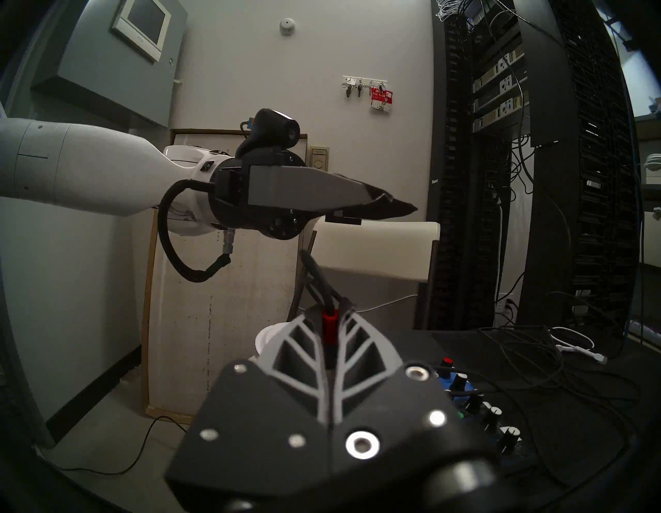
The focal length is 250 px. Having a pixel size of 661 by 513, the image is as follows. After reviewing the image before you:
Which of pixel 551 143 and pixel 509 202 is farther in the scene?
pixel 509 202

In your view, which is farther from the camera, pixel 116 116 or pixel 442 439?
pixel 116 116

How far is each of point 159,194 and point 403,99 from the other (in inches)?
48.34

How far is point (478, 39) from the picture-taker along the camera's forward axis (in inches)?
33.79

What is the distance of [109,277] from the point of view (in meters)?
1.015

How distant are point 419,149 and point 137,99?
1225 millimetres

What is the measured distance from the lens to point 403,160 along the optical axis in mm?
1164

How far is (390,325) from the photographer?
4.103 feet

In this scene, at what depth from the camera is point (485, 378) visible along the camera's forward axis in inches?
11.11

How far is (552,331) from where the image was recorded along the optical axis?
40.3cm

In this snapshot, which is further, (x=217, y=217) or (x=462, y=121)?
(x=462, y=121)

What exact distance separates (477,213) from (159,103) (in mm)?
1467

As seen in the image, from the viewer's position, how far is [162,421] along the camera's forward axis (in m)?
0.870

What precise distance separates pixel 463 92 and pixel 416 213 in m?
0.571

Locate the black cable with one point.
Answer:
(314, 272)

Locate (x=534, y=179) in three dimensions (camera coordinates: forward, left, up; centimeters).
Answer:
(53.0, -49.7, 17.1)

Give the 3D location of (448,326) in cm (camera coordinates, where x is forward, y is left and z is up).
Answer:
(112.1, -56.5, -35.2)

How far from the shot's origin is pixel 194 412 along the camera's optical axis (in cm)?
93.1
